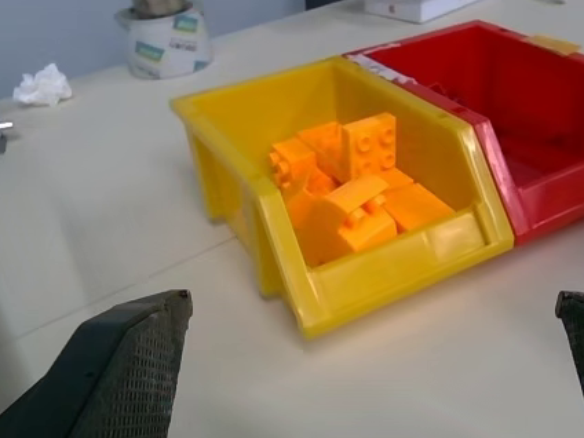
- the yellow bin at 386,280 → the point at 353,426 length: 69 mm
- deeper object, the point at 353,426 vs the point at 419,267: the point at 419,267
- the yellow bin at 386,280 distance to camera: 253 mm
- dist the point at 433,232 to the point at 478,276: 46 mm
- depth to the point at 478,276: 285 mm
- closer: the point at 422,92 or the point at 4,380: the point at 4,380
